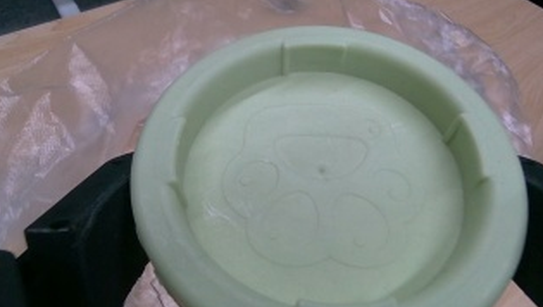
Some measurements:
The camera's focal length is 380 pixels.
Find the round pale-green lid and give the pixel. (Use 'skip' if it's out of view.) <326, 190>
